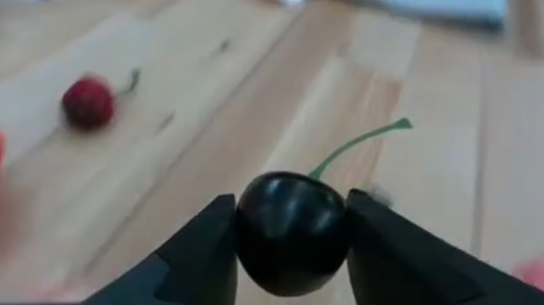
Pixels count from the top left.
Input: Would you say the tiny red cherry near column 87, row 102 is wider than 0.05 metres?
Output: No
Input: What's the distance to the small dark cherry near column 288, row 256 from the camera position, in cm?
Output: Close to 9.1 centimetres.
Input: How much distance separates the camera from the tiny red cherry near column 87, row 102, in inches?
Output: It's 7.6 inches away.
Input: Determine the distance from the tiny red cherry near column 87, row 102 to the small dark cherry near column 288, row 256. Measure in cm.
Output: It comes to 13.3 centimetres.
